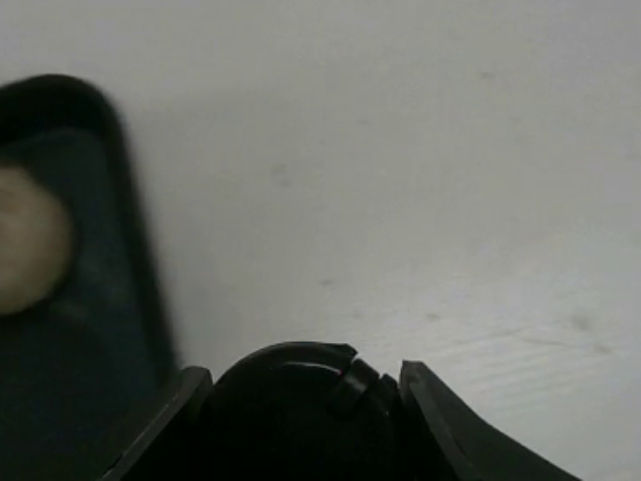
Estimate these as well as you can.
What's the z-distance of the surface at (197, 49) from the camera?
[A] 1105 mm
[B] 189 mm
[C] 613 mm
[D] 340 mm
D
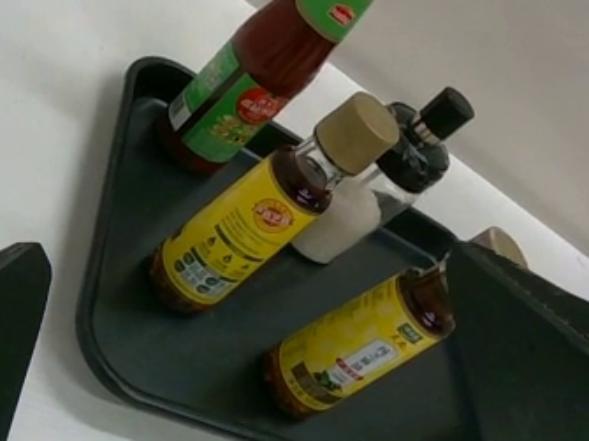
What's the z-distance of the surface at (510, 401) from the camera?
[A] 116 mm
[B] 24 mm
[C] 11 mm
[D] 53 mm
A
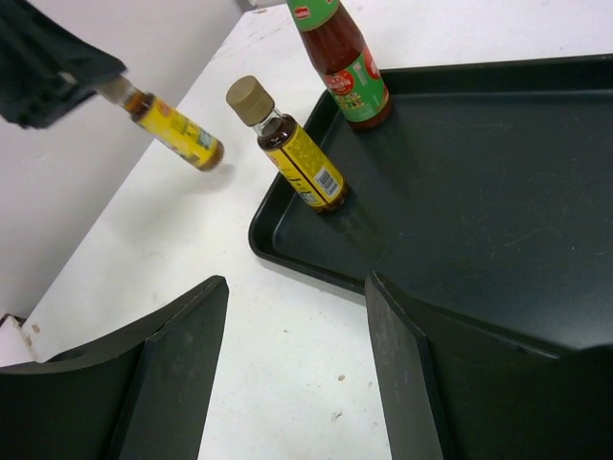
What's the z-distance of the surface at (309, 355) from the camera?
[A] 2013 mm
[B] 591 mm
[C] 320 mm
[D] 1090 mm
C
